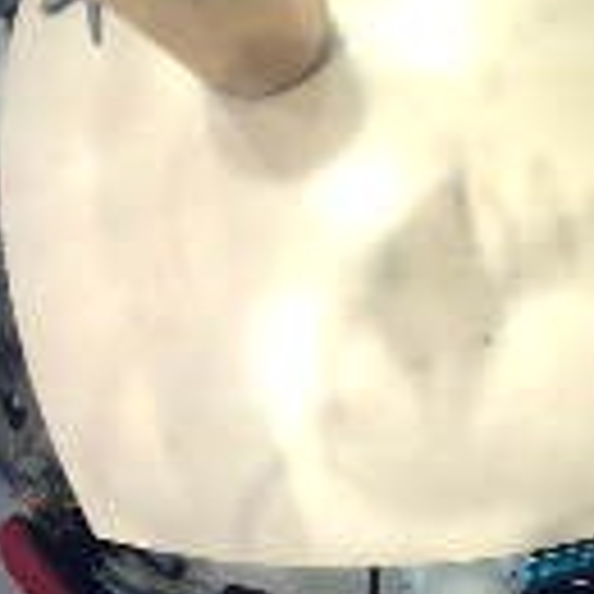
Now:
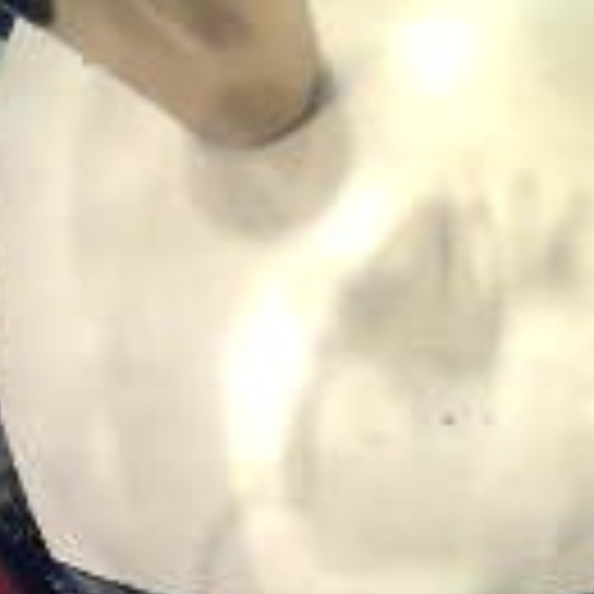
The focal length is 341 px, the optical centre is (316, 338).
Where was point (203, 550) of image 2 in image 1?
[243, 507]
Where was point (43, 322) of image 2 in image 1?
[73, 295]
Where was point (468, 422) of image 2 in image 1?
[500, 364]
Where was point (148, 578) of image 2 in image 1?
[189, 540]
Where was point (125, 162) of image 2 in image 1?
[145, 132]
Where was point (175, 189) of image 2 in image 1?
[197, 152]
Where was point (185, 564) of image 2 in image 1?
[225, 523]
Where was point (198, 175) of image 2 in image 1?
[218, 130]
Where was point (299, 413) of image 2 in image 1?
[332, 361]
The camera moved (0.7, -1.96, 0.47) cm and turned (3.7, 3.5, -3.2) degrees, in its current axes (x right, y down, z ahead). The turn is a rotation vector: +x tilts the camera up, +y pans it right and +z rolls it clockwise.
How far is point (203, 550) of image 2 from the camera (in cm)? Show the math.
Match in image 1: (243, 507)
Lens distortion: too large to triangulate
Depth ≈ 25.5 cm
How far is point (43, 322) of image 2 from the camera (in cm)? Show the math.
Match in image 1: (73, 295)
Lens distortion: too large to triangulate
Depth ≈ 25.0 cm
